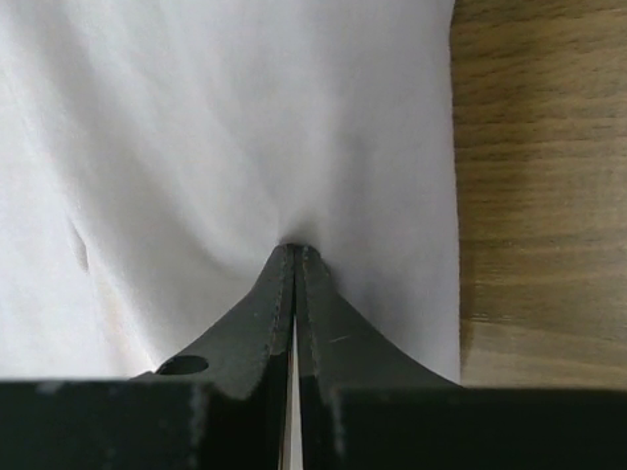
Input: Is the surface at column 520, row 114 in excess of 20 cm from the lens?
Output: no
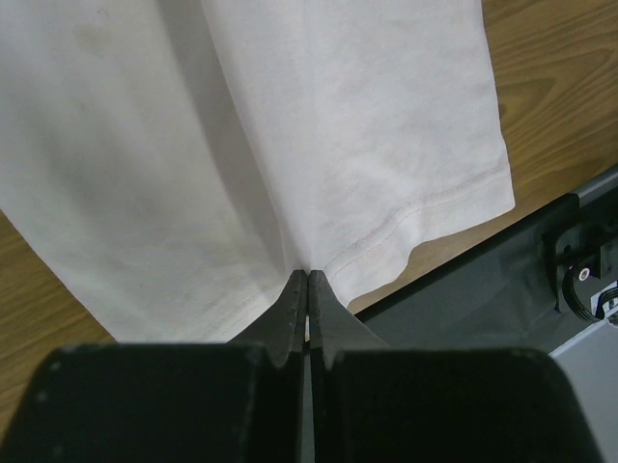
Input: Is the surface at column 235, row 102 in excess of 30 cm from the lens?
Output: no
